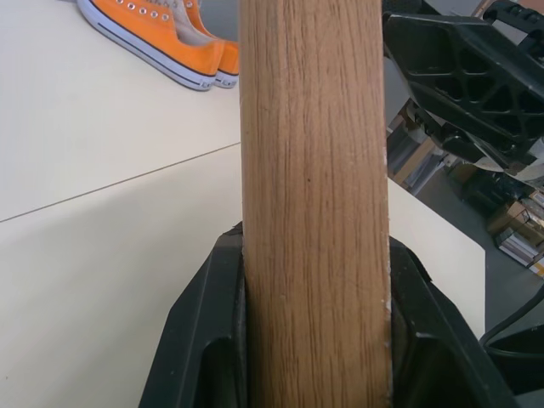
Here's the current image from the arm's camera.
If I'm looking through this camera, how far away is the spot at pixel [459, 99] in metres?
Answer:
0.105 m
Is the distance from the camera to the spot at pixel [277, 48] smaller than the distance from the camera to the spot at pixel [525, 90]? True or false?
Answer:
true
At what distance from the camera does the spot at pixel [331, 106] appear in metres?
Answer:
0.069 m
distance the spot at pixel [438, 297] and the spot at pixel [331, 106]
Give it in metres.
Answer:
0.044 m
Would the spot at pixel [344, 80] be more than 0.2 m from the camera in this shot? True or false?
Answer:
false
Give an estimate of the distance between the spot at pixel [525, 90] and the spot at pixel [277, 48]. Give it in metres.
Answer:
0.078 m
